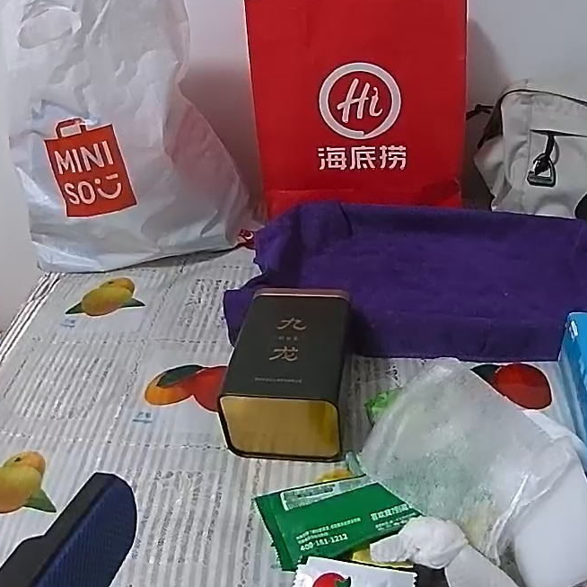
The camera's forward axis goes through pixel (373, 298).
Give me the signed offset of the green packet from the camera along each of the axes x right, y up, z backward, in cm. Answer: (-1.9, -11.0, -29.5)
